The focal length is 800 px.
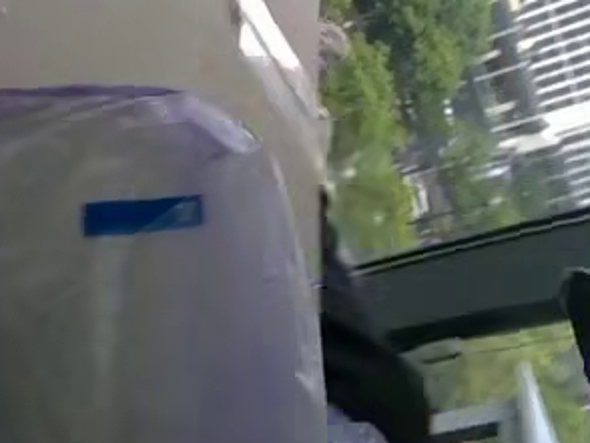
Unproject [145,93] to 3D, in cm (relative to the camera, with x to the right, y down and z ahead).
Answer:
(-1.9, -1.7, 10.1)

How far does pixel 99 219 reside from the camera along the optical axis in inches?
3.56

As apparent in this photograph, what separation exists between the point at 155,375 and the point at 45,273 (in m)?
0.017

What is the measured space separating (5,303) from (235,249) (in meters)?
0.028

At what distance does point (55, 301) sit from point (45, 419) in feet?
0.043

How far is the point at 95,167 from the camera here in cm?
9.3

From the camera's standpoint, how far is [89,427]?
84mm

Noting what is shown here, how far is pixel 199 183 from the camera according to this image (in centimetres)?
9.5

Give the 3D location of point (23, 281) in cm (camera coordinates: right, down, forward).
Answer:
(-3.1, 0.7, 8.7)

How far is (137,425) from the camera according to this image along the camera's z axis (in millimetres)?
85

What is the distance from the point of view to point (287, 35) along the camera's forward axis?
19.15 inches

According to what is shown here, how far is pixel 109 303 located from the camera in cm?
8.7

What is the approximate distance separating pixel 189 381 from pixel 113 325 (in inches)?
0.42

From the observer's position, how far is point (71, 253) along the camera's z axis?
88 mm

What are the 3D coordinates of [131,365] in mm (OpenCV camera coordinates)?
(-18, 16, 86)

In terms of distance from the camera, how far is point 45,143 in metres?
0.093
